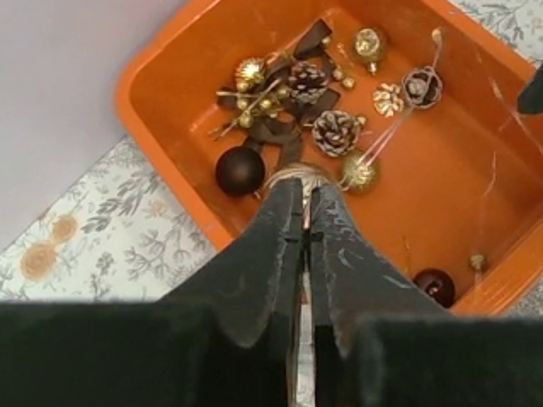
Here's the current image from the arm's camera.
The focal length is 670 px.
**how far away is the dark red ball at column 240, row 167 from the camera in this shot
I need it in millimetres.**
622 millimetres or so.

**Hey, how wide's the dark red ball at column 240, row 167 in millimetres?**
It measures about 47 millimetres.

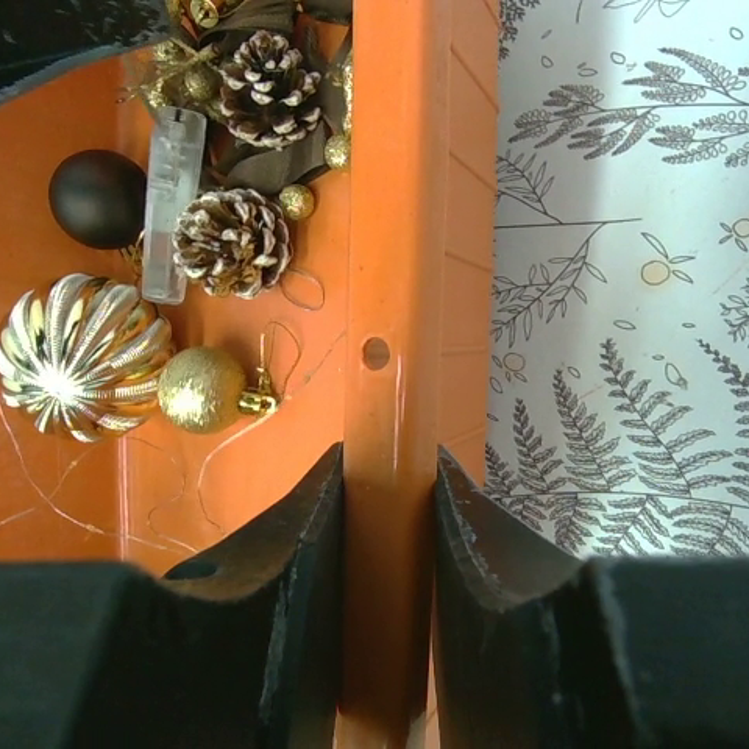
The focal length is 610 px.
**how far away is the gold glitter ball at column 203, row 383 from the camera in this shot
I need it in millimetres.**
246 millimetres or so.

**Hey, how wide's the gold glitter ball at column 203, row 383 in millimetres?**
It measures about 33 millimetres.

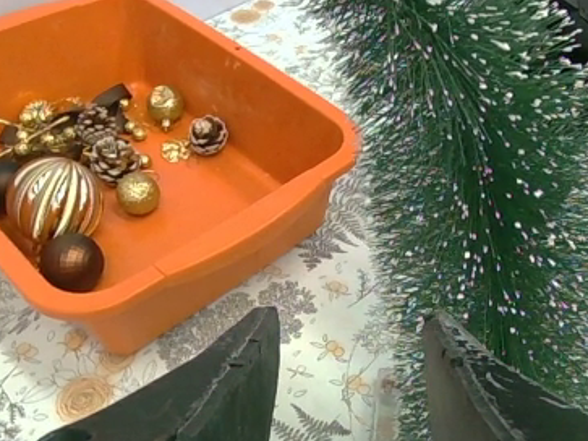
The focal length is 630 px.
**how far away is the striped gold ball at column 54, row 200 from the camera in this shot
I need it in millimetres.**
506 millimetres or so.

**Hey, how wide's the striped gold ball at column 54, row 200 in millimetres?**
It measures about 74 millimetres.

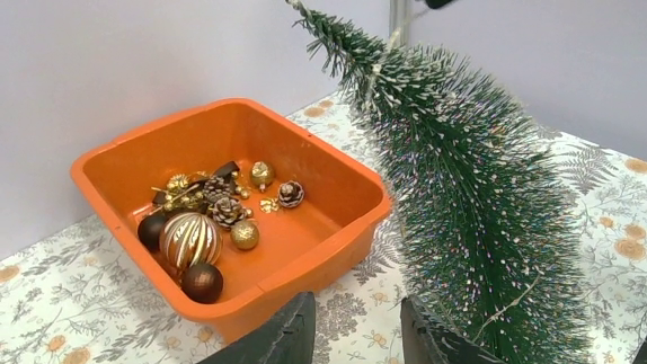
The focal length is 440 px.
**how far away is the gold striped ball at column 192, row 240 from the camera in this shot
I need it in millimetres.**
533 millimetres or so.

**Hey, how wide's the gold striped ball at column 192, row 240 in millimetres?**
It measures about 75 millimetres.

